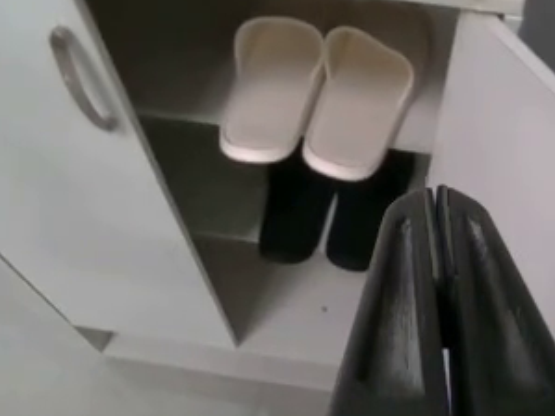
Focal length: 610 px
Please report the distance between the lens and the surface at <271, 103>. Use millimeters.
The surface at <271, 103> sits about 603 millimeters away.
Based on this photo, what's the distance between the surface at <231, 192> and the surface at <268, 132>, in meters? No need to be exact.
approx 0.30 meters
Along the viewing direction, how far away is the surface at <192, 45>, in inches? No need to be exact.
The depth is 27 inches.
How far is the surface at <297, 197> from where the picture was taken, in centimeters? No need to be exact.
81 centimeters.
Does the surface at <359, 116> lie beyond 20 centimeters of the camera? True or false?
True.
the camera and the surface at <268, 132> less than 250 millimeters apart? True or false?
False.
